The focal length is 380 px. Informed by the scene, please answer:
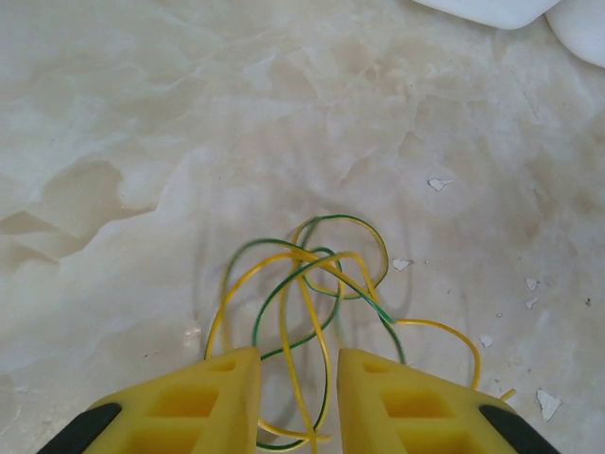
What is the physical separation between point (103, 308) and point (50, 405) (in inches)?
1.15

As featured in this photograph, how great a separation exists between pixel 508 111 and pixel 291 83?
5.83 inches

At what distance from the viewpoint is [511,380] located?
0.17 meters

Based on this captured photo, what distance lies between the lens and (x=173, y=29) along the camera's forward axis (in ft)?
0.52

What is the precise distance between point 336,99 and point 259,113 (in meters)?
0.04

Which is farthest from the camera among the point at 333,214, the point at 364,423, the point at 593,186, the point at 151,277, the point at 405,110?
the point at 593,186

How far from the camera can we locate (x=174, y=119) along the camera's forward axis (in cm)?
14.6

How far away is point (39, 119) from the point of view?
12.6cm

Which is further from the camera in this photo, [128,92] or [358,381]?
[128,92]

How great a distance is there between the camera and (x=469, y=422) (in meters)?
0.06

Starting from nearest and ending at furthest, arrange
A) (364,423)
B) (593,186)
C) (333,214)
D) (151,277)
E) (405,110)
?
(364,423) → (151,277) → (333,214) → (405,110) → (593,186)

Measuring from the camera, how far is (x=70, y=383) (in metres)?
0.11

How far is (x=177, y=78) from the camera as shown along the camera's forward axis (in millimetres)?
152

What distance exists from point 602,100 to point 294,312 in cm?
30.5

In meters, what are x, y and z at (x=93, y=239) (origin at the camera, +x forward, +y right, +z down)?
(0.121, -0.069, 0.004)

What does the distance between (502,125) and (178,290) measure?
21.0 cm

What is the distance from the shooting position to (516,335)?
17.9cm

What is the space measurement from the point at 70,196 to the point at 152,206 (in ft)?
0.09

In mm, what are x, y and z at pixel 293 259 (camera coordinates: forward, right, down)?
(146, -3, 13)

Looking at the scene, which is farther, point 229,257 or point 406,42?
point 406,42

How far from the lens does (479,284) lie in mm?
180

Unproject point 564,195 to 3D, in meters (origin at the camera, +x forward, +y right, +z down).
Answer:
(0.231, 0.161, -0.020)

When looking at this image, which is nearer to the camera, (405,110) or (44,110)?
(44,110)
